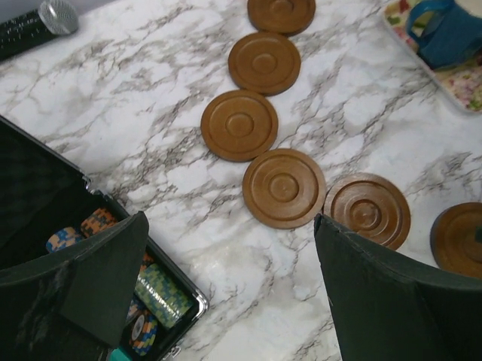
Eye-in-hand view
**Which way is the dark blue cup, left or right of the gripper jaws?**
right

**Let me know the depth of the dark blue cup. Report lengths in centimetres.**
36.8 cm

